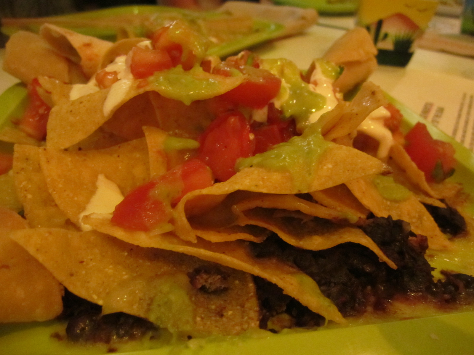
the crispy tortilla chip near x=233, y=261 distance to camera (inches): 6.0
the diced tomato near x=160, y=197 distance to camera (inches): 6.3
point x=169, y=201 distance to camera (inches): 6.3
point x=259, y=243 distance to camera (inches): 6.7
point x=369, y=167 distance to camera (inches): 6.2
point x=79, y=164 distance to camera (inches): 7.2
